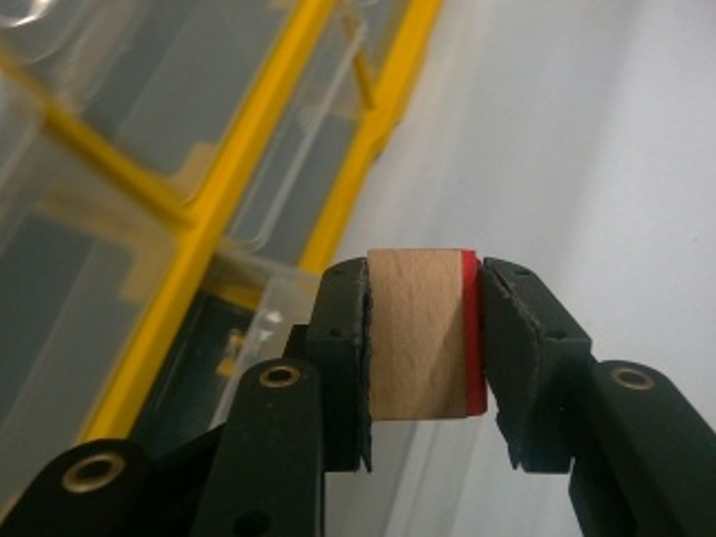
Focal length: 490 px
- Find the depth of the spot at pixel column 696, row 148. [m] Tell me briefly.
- Looks like 0.259m.
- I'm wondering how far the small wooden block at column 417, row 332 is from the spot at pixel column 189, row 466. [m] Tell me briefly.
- Estimated: 0.042m.
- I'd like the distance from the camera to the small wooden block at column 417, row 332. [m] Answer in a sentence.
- The small wooden block at column 417, row 332 sits about 0.086m away.
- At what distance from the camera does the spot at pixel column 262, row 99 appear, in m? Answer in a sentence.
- The spot at pixel column 262, row 99 sits about 0.176m away.
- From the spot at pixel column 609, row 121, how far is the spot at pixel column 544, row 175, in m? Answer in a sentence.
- The distance is about 0.052m.
